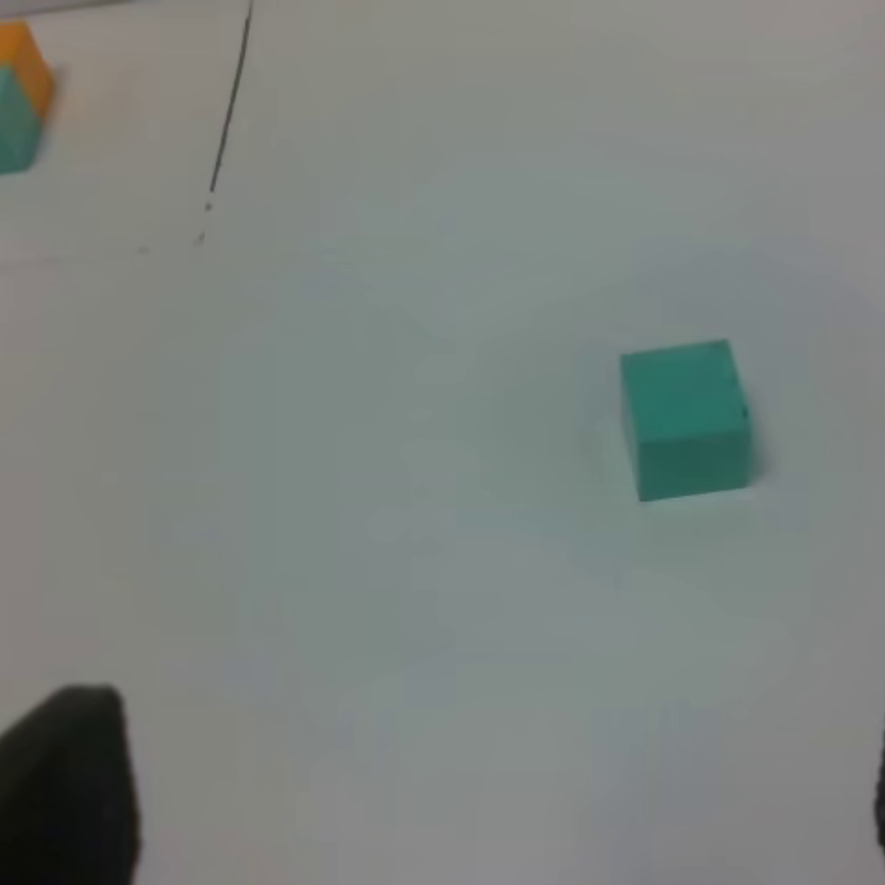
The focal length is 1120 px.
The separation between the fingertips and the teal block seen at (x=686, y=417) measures 28.9 centimeters.
